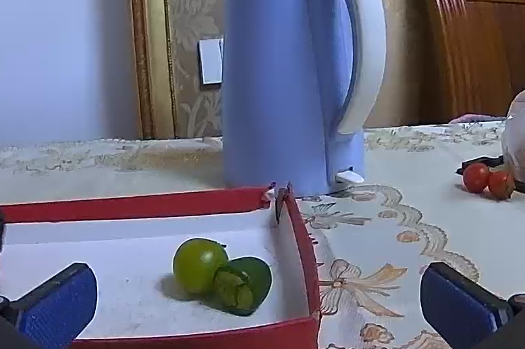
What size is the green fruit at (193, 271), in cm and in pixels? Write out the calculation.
Real size ≈ 3.5 cm
Edges: (184, 289), (210, 239)
Apparent size = √((210 - 184)² + (289 - 239)²) = 56 px
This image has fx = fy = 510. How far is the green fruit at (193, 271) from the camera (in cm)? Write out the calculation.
Distance from the camera = focal length × real size / apparent size = 510 × 3.5 / 56 = 31.9 cm
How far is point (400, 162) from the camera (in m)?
0.57
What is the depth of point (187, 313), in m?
0.29
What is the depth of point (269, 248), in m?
0.37
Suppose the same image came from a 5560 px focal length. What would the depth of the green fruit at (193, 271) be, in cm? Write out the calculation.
Distance from the camera = focal length × real size / apparent size = 5560 × 3.5 / 56 = 347.5 cm
